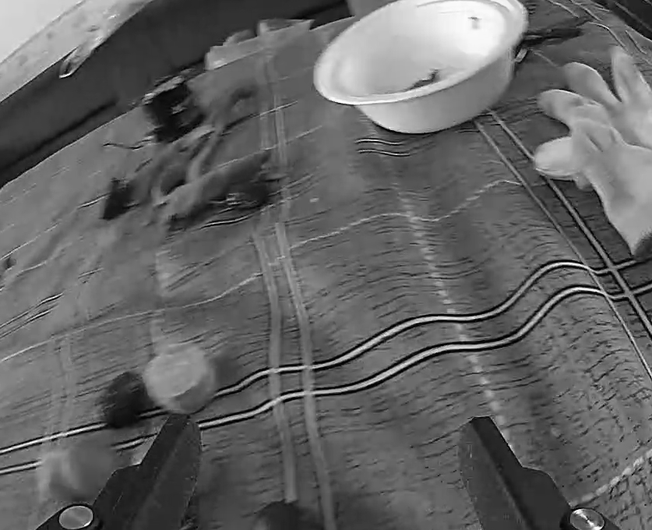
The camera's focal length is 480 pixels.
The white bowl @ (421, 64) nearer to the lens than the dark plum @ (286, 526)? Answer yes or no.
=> No
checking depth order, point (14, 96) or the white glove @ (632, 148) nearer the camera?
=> The white glove @ (632, 148)
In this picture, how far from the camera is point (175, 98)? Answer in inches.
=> 18.0in
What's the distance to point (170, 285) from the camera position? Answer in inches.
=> 11.1in
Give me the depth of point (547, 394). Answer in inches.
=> 6.1in
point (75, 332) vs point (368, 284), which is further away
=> Point (75, 332)
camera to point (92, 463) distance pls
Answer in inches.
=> 7.3in
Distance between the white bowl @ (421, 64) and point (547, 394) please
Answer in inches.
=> 10.8in
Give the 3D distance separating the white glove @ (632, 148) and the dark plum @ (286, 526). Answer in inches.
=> 8.8in
